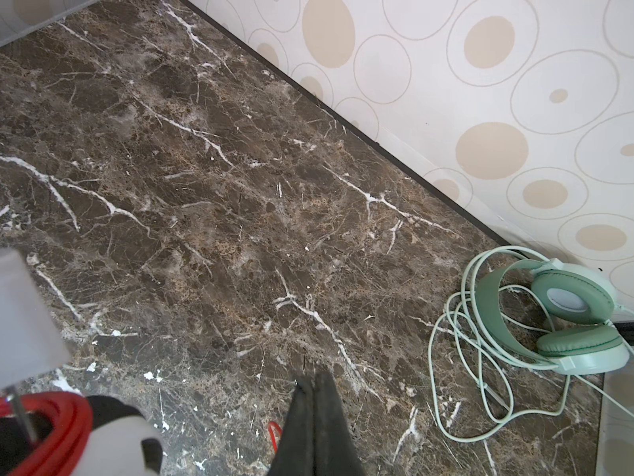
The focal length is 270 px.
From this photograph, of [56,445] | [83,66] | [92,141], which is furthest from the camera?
[83,66]

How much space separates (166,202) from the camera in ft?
1.289

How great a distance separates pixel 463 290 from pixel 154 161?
530 millimetres

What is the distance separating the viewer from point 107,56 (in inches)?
17.70

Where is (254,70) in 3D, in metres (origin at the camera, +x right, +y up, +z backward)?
(-0.122, 0.305, -0.514)

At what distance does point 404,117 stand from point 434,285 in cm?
28.5

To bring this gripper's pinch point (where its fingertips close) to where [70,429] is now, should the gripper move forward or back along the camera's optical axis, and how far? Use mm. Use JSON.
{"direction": "back", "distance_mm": 19}

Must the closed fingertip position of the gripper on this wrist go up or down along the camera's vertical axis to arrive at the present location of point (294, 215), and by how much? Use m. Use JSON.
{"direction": "up", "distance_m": 0.084}

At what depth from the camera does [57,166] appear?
0.374 m

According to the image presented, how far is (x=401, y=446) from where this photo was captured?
0.359 metres

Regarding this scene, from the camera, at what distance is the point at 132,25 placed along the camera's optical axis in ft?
1.583

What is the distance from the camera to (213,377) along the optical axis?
336 mm

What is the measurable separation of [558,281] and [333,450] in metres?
0.531

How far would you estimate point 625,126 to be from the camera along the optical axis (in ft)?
1.089

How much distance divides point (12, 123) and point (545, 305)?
0.880m

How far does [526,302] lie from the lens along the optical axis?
48.2 cm

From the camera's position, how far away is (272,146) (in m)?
0.467

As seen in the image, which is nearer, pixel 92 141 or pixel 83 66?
pixel 92 141

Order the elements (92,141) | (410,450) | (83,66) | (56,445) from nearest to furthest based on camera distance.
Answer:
(56,445), (410,450), (92,141), (83,66)

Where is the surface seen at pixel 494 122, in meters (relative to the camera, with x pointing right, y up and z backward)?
(0.274, 0.167, -0.413)

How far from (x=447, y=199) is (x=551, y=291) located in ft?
0.720

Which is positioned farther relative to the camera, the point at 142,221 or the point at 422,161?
the point at 422,161

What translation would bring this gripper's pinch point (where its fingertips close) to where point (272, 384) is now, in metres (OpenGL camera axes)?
(-0.056, -0.128, -0.253)

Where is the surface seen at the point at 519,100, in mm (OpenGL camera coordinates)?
(284, 181, -375)

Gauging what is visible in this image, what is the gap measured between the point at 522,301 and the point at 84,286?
677 millimetres

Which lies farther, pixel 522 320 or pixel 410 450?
pixel 522 320

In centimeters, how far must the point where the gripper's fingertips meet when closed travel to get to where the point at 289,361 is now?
28.9
